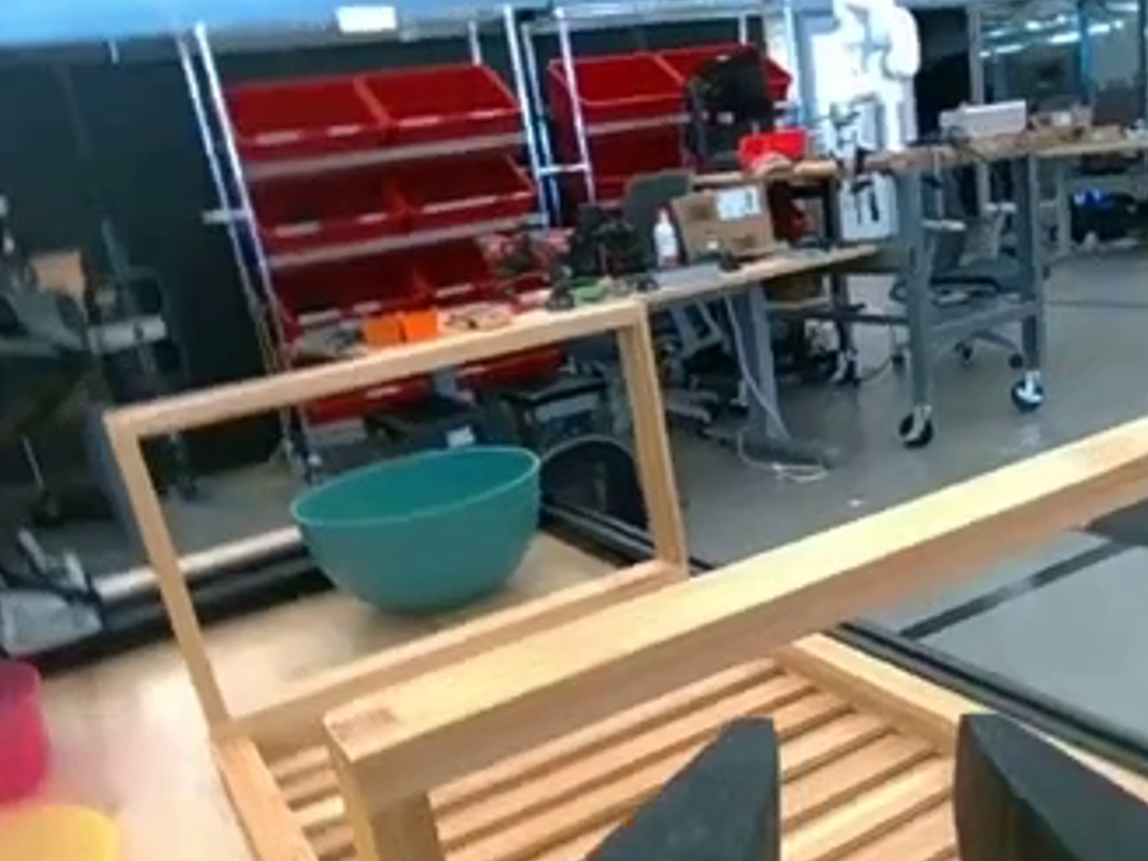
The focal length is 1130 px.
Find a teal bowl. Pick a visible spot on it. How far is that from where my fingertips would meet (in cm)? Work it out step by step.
Where the fingertips would meet: at (857, 764), depth: about 10.9 cm
Teal bowl: at (414, 523), depth: about 61.9 cm
Ahead = object depth - fingertip depth = 61.9 - 10.9 = 51.0 cm
Right of the fingertips: about -19.3 cm
Down from the fingertips: about -4.5 cm
Distance = sqrt(ahead^2 + right^2 + down^2) = sqrt(51.0^2 + (-19.3)^2 + (-4.5)^2) = 54.7 cm
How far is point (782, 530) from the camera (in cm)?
342.4
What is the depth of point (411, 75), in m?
4.30
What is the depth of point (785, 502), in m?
3.67
